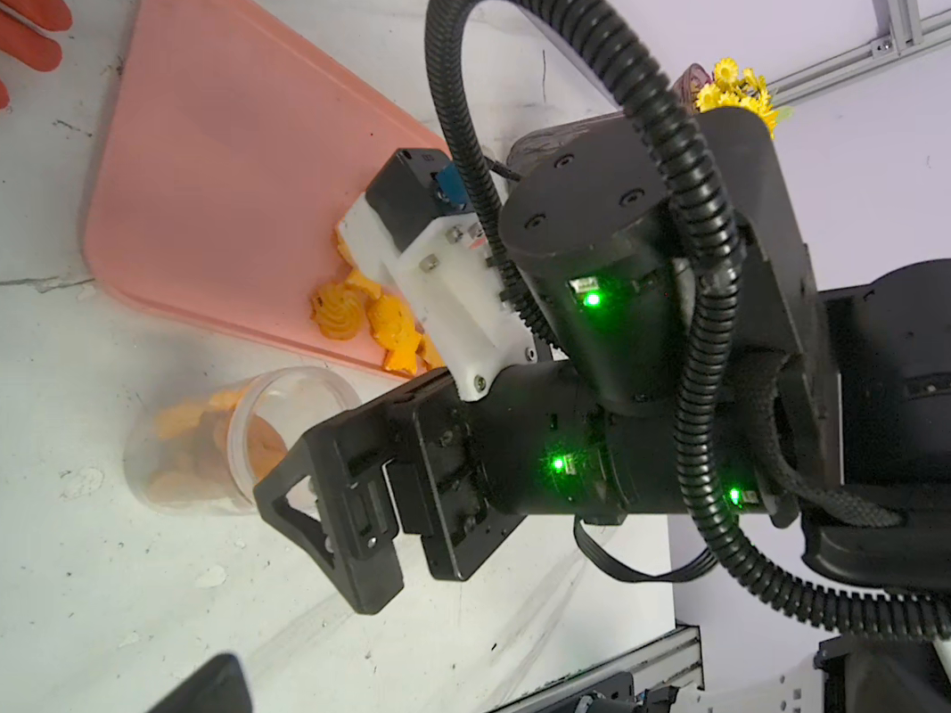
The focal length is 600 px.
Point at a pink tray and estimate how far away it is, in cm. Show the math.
Location: (249, 142)
Edges: (221, 331), (302, 38)
Size in the image = √((302 - 221)² + (331 - 38)²) = 304 px
Physical size ≈ 21.8 cm
Depth = focal length × physical size / size in the image = 600 × 21.8 / 304 = 43.0 cm
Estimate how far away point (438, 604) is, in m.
0.48
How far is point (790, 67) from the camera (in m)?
0.88
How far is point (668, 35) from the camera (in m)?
0.81
